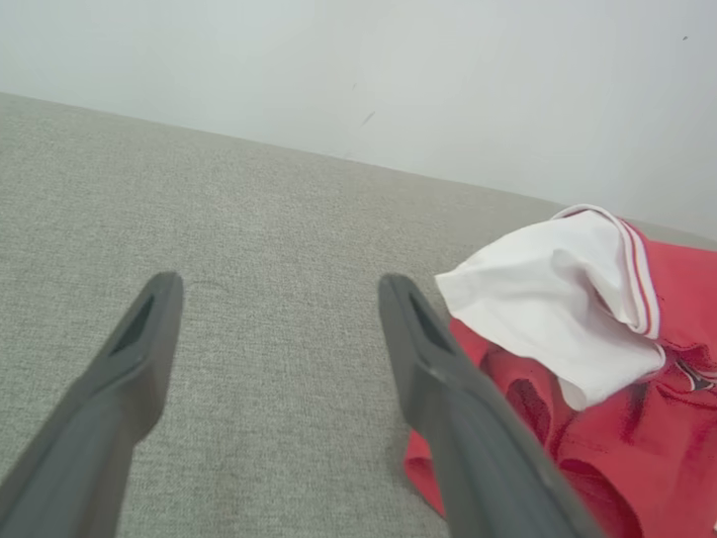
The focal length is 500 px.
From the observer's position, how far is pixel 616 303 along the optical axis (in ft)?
0.842

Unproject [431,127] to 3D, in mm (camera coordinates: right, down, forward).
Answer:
(96, -192, 698)

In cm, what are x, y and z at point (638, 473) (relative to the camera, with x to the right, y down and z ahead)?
(11.5, 8.5, 22.2)

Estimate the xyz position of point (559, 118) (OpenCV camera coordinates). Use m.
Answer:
(0.275, -0.209, 0.740)

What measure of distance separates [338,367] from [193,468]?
0.280 feet

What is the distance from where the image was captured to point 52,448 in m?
0.061

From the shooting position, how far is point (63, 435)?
63 millimetres

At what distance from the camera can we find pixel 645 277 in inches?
10.49

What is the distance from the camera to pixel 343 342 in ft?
0.823

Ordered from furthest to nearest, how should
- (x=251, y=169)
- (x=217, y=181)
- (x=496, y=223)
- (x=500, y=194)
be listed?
(x=500, y=194), (x=496, y=223), (x=251, y=169), (x=217, y=181)

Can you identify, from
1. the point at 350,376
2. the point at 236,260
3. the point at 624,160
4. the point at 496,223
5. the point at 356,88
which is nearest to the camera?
the point at 350,376

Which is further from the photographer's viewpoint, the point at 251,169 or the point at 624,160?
the point at 624,160

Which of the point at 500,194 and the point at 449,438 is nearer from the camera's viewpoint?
the point at 449,438

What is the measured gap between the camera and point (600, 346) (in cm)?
25.3

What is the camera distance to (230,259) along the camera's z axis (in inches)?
10.64

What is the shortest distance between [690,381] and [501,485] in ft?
0.893

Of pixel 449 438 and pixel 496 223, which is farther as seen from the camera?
pixel 496 223

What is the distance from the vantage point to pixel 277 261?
28.4 cm

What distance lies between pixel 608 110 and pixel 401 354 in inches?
30.58

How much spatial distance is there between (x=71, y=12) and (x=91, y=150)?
29.7 cm

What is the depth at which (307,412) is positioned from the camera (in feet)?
0.697

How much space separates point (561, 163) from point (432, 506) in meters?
0.684

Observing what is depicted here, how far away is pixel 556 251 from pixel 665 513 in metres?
0.127
